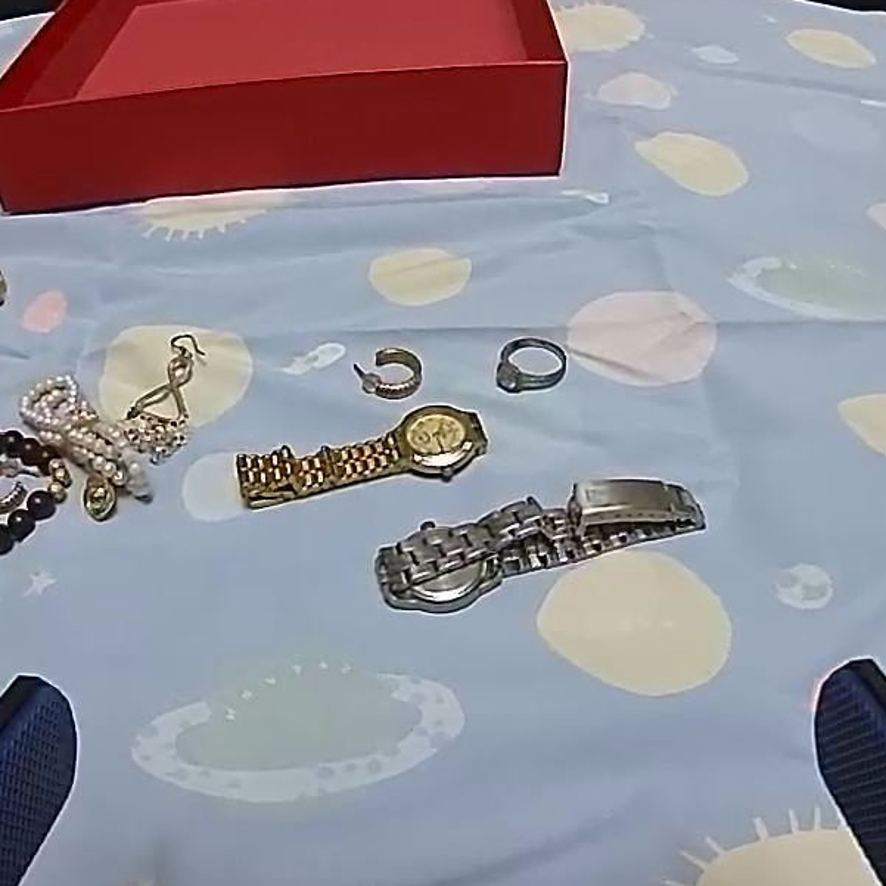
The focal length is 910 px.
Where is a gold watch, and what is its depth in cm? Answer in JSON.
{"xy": [440, 440], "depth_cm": 25.4}
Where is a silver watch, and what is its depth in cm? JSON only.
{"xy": [440, 566], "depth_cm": 22.5}
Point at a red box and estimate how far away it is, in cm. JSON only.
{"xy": [333, 46], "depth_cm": 44.9}
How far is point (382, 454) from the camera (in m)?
0.254
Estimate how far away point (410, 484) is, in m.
0.249
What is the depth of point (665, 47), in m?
0.435
